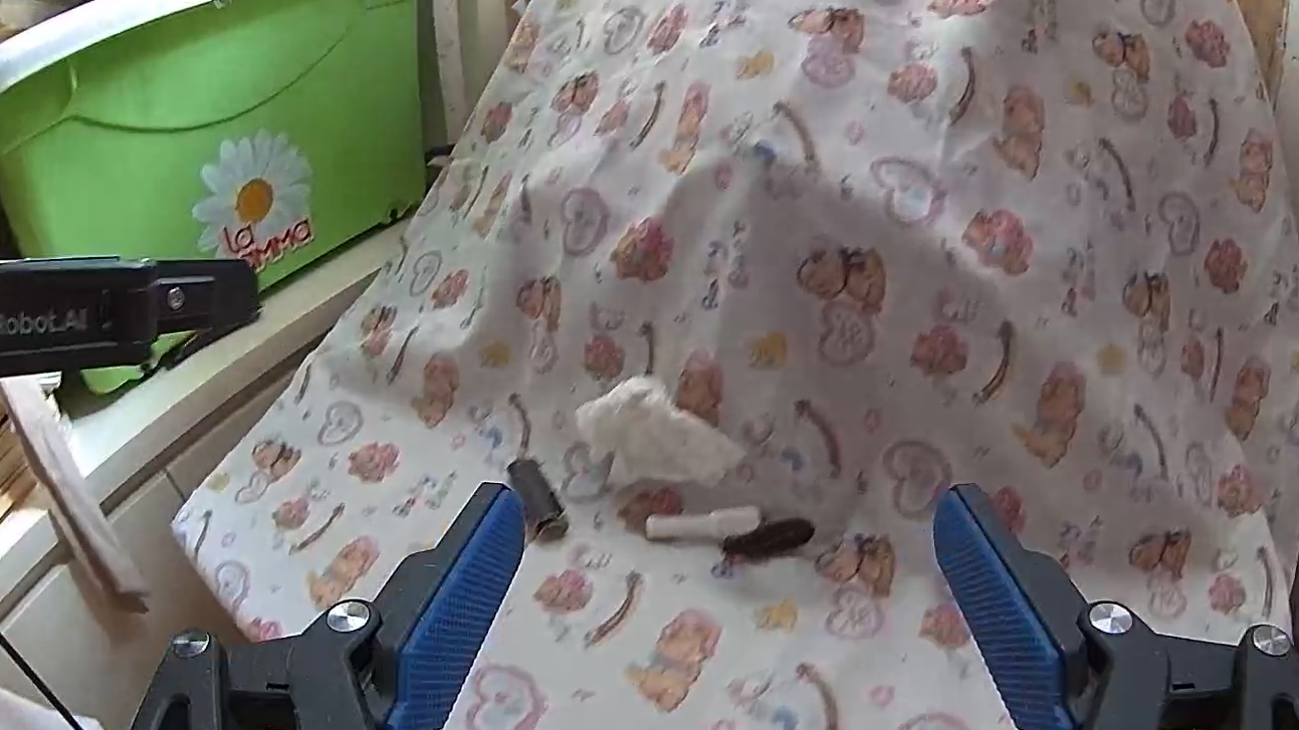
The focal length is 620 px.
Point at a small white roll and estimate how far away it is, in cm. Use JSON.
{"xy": [722, 524], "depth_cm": 27.2}
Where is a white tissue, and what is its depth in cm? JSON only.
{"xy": [656, 443], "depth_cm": 27.9}
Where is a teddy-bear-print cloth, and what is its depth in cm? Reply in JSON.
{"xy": [873, 120], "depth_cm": 26.0}
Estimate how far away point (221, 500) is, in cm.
26.1
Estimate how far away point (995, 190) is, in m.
0.249
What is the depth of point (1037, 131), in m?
0.255
